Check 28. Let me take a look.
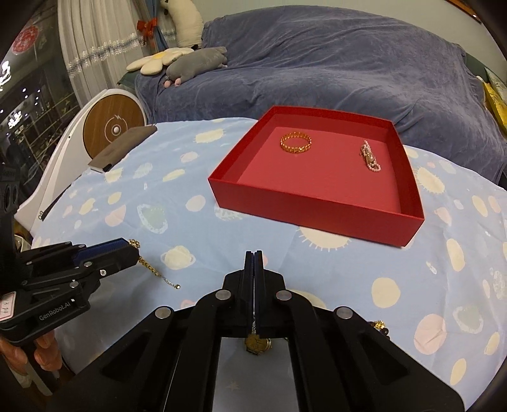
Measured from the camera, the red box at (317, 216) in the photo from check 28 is 192 mm away.
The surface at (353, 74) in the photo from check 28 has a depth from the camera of 689 mm.
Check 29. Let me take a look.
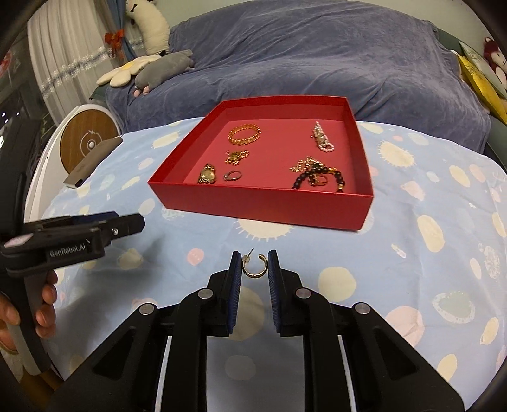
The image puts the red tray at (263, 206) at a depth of 183 mm.
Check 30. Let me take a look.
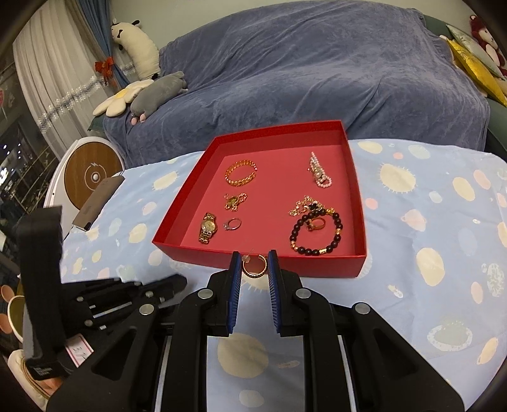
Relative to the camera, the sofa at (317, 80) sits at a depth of 627 mm.
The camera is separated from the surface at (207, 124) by 827 mm.
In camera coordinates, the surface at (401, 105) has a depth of 515 mm.
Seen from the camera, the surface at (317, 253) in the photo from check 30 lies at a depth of 198 mm.
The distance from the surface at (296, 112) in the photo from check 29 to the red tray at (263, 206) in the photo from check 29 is 236 mm.
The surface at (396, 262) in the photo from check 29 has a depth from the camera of 145 mm.
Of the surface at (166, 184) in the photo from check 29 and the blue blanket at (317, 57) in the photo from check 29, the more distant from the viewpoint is the blue blanket at (317, 57) in the photo from check 29.
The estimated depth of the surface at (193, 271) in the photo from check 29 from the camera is 180 mm.
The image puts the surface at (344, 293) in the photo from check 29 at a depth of 141 mm.
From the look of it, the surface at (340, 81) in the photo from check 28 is 637 mm from the camera.
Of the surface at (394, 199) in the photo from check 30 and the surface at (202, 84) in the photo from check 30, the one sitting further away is the surface at (202, 84) in the photo from check 30.
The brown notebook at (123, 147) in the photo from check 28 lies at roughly 436 mm from the camera.
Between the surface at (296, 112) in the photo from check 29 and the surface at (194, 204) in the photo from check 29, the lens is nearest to the surface at (194, 204) in the photo from check 29.
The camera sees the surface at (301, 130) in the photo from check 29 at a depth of 306 mm.
